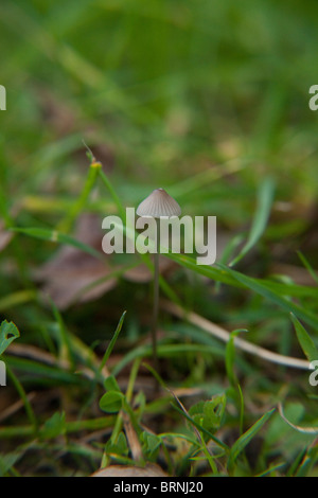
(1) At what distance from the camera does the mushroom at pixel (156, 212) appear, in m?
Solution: 0.197 m
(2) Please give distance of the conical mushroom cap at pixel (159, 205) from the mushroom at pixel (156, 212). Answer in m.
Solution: 0.002 m
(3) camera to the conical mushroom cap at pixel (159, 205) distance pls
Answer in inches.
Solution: 7.8 in
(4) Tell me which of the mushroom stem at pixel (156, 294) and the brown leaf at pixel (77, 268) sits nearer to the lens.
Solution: the mushroom stem
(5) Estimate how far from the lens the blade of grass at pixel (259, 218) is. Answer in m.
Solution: 0.250 m
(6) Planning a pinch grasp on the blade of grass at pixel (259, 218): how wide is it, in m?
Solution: 0.005 m
